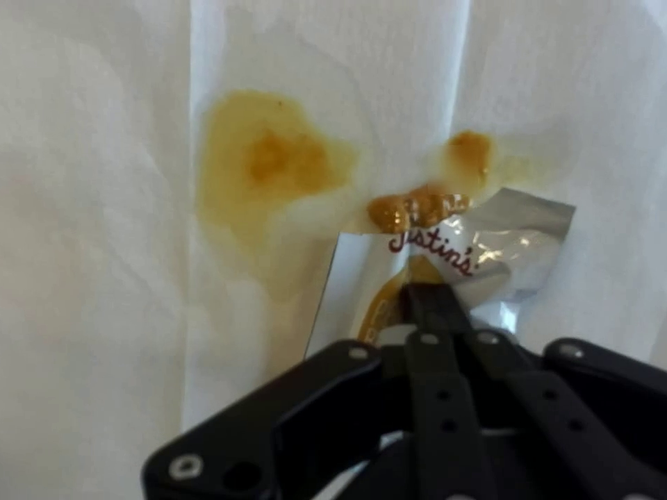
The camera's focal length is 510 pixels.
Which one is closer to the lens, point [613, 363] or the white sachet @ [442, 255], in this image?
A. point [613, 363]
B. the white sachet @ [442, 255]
A. point [613, 363]

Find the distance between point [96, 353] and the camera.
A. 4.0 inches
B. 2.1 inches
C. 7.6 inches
C. 7.6 inches

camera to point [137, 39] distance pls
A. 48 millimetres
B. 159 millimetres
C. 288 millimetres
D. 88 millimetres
B. 159 millimetres

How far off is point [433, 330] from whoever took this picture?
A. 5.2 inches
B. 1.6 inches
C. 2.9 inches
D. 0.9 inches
A. 5.2 inches

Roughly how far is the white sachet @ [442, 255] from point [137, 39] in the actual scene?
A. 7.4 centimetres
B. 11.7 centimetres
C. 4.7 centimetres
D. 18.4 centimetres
B. 11.7 centimetres

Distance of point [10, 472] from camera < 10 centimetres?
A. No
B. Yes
A. No

